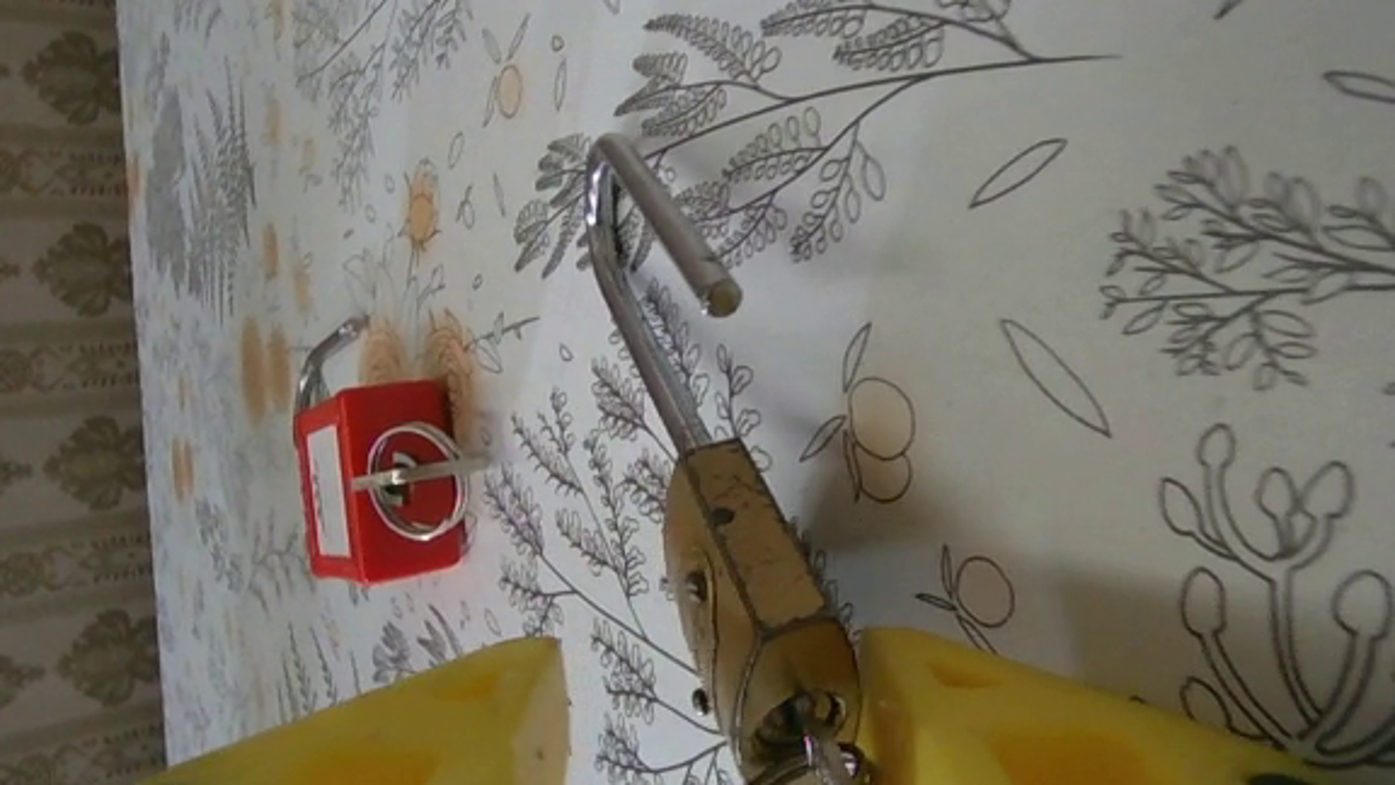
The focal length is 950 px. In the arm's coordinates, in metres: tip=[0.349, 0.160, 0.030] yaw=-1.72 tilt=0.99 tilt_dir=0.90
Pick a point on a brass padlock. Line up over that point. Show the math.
Brass padlock: at (747, 575)
Going straight down, the gripper lands at: (716, 679)
Offset right in the picture ≈ 0.006 m
Offset up in the picture ≈ 0.012 m
Picture right, in the arm's axes = (cos(yaw), sin(yaw)) = (cos(-1.72), sin(-1.72)) = (-0.149, -0.989)
Picture up, in the arm's axes = (-sin(yaw), cos(yaw)) = (0.989, -0.149)
Move = offset right × picture right + offset up × picture up = 0.006 × (-0.149, -0.989) + 0.012 × (0.989, -0.149) = (0.011, -0.008) m
Goal = tip + move = (0.349, 0.160) + (0.011, -0.008) = (0.360, 0.152) m
Distance to move = √(0.011² + (-0.008)²) = 0.014 m
Already lined up (within 0.02 m)? 0.014 < 0.02, so yes
